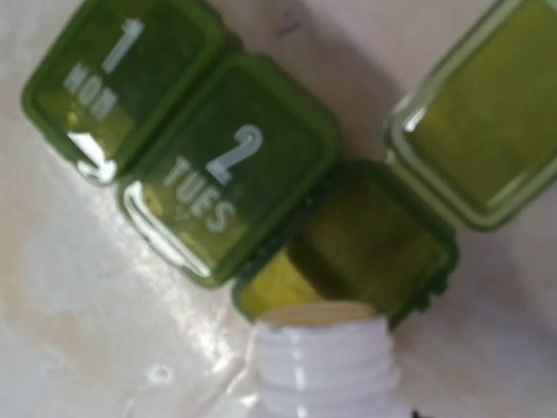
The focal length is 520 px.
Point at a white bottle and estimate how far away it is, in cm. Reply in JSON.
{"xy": [325, 363], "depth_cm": 7.7}
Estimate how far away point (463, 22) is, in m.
0.11
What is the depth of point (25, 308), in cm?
13.1
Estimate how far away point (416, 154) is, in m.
0.09
